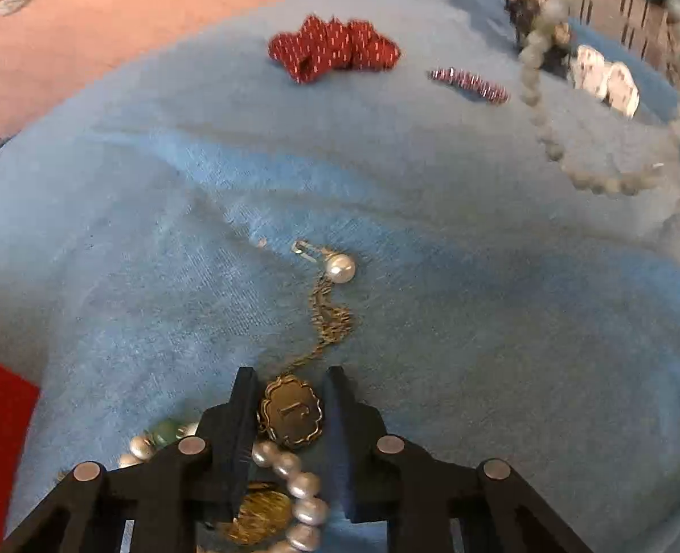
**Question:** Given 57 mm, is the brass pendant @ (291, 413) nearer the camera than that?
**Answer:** No

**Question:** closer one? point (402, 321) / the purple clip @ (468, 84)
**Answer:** Point (402, 321) is nearer the lens.

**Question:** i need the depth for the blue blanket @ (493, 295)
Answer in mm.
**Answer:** It's about 136 mm away.

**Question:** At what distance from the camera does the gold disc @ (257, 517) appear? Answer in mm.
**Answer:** Its depth is about 88 mm.

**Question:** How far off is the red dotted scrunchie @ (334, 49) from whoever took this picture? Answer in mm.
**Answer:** About 208 mm.

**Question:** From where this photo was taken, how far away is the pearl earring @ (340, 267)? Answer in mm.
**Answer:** 141 mm from the camera.

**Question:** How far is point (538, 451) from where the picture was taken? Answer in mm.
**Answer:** I'd estimate 102 mm.

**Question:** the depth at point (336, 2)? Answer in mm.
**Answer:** It's about 360 mm away.

